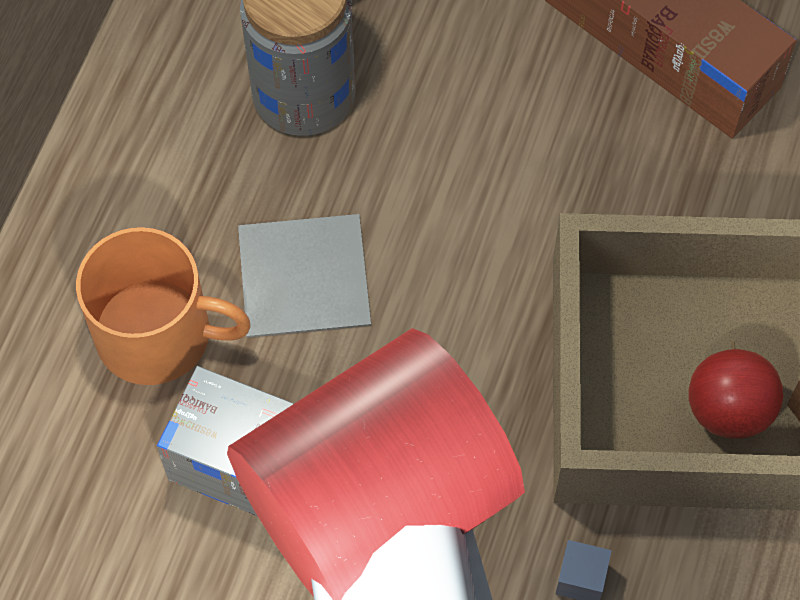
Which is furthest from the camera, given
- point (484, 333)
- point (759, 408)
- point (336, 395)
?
point (484, 333)

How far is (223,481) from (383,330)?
0.613ft

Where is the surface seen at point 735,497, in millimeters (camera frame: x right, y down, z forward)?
(241, 142, 1374)

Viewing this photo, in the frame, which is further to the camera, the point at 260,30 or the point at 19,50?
the point at 19,50

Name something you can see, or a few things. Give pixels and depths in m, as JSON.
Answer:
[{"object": "cube", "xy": [583, 571], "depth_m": 1.343}]

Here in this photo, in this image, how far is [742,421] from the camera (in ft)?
4.49

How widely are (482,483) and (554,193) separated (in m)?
0.66

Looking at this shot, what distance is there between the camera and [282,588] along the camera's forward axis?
1372 mm

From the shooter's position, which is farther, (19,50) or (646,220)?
(19,50)

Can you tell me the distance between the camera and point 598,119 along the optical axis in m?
1.53

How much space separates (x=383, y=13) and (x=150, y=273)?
0.30 metres

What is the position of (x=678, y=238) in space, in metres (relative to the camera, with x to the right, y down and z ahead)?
(0.206, -0.046, 1.415)

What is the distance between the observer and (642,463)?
133.1 cm

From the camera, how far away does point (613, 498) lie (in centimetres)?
138.5

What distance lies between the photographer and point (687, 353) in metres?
1.45

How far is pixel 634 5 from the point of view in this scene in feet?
4.90

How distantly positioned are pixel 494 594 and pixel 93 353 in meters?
0.35

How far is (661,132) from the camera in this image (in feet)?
5.02
